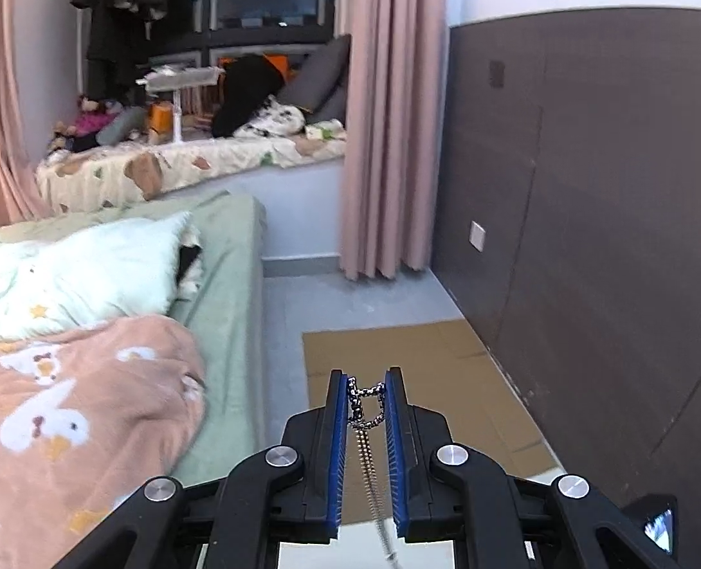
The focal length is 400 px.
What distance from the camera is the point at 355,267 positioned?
1804mm

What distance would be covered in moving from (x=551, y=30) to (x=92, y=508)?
1.45 meters

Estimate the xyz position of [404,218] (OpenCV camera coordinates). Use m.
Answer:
(0.250, -0.306, 1.797)

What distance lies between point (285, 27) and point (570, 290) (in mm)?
2299

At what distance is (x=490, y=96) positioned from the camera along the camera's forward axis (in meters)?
1.25

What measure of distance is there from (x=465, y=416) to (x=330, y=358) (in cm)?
52.7

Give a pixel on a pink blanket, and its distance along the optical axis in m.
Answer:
[41, 416], 0.442 m

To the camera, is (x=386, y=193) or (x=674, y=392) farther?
(x=386, y=193)

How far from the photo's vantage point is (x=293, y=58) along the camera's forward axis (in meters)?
2.25

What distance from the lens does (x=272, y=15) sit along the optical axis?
2109 mm

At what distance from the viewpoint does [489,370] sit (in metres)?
1.36

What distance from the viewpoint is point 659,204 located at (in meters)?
0.64

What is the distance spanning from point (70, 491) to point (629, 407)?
1087mm

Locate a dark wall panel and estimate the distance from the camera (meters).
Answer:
(684, 191), 0.560 meters

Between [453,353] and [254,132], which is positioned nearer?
[453,353]

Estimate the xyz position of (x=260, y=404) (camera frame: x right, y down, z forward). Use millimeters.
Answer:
(-208, 274, 862)

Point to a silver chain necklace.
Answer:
[366,456]

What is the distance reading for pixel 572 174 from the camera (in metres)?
0.91

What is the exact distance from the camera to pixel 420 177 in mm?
1678

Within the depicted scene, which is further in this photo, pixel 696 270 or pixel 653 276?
pixel 653 276
